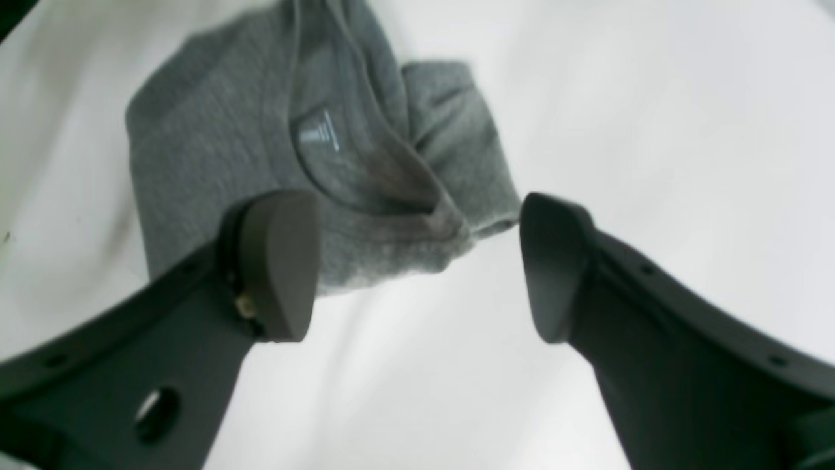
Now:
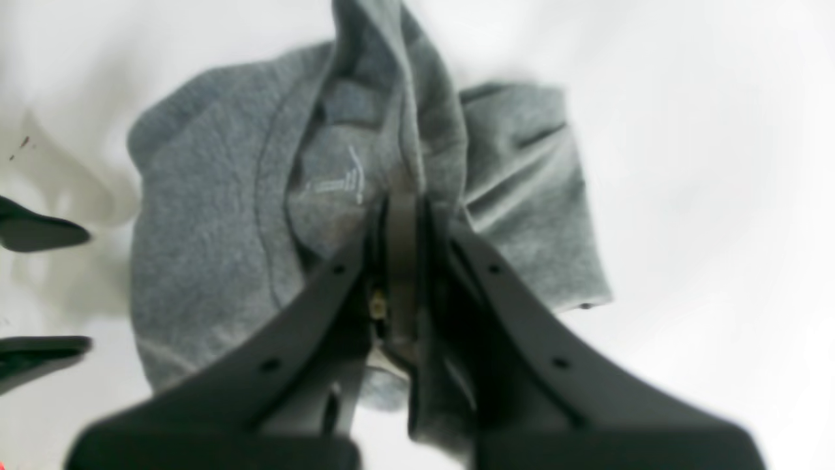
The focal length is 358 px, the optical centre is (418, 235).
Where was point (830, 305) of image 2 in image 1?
[680, 226]
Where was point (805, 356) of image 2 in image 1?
[673, 271]
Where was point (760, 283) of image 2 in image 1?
[619, 220]
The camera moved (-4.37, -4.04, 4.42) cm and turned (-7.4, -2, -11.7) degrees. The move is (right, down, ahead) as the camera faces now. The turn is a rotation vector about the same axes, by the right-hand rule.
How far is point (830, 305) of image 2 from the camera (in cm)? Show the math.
In image 1: (680, 226)
Lens distortion: too large to triangulate
Estimated depth ≈ 20.5 cm
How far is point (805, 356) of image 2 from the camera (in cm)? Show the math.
In image 1: (673, 271)
Lens distortion: too large to triangulate
Estimated depth ≈ 20.5 cm
